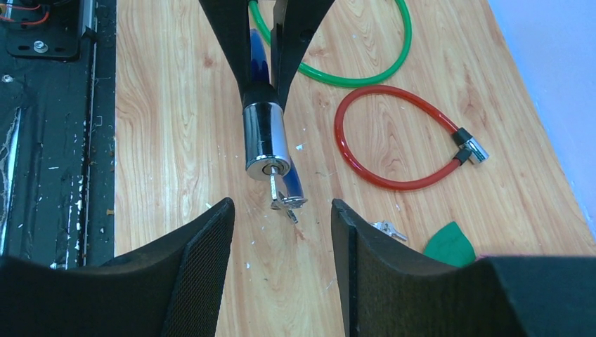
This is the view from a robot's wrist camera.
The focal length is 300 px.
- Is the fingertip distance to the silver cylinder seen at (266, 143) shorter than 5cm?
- Yes
